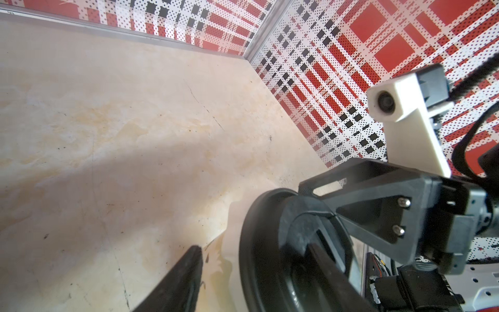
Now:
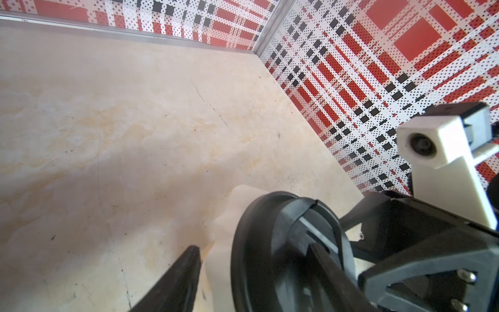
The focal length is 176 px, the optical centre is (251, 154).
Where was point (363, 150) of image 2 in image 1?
[348, 153]
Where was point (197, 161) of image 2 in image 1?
[193, 161]
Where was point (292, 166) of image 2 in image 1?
[283, 168]
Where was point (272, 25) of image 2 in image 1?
[263, 33]
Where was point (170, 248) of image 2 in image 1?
[167, 247]
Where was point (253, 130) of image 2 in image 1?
[245, 133]
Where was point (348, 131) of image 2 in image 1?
[334, 135]
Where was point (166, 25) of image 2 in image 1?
[159, 27]
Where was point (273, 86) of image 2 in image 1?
[264, 91]
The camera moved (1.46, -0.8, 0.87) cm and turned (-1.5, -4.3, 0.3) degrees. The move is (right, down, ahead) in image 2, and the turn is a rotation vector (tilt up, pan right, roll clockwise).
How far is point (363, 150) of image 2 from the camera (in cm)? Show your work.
Same point in image 1: (348, 153)
Lens distortion: small
With the camera's turn undone = (348, 153) rotated by (1.5, 4.3, -0.3) degrees = (366, 148)
Parallax in x = 366 − 363 = 3 px, too small to triangulate
Estimated depth ≈ 62.0 cm
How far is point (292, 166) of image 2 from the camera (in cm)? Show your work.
Same point in image 1: (283, 168)
Lens distortion: small
With the camera's turn undone = (283, 168) rotated by (1.5, 4.3, -0.3) degrees = (297, 163)
Parallax in x = 297 − 292 = 5 px, too small to triangulate
Estimated depth ≈ 45.1 cm
